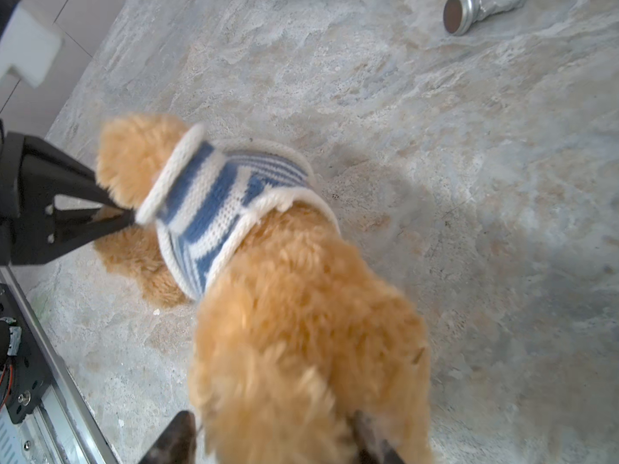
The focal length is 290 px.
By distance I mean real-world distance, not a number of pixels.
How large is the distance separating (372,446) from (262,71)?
357mm

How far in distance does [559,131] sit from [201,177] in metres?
0.25

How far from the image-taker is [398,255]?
0.24 m

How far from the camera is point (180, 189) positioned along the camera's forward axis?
12.5 centimetres

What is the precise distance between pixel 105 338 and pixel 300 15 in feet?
1.35

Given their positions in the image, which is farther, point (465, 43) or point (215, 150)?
point (465, 43)

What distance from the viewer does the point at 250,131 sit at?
32.3 cm

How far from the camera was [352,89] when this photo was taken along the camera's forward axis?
0.30 m

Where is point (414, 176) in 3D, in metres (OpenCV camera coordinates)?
(0.082, -0.040, 0.258)

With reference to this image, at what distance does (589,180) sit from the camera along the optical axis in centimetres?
22.6

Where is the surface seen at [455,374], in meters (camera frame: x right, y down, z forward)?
(0.097, 0.091, 0.206)

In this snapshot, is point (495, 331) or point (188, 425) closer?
point (188, 425)

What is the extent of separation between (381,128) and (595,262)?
16.9cm

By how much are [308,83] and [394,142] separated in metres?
0.11

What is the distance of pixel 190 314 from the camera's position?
274mm

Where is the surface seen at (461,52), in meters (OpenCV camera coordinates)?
(0.122, -0.138, 0.281)

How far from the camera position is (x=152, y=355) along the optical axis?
27.2 cm

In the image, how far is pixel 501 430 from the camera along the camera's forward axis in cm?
19.1

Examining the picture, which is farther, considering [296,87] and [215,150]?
[296,87]

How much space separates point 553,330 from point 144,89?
50.5cm

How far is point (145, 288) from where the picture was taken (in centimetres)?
22.6

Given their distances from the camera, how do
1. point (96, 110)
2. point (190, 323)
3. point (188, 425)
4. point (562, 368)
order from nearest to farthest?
1. point (188, 425)
2. point (562, 368)
3. point (190, 323)
4. point (96, 110)

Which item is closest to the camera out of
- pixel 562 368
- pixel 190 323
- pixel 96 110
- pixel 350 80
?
pixel 562 368
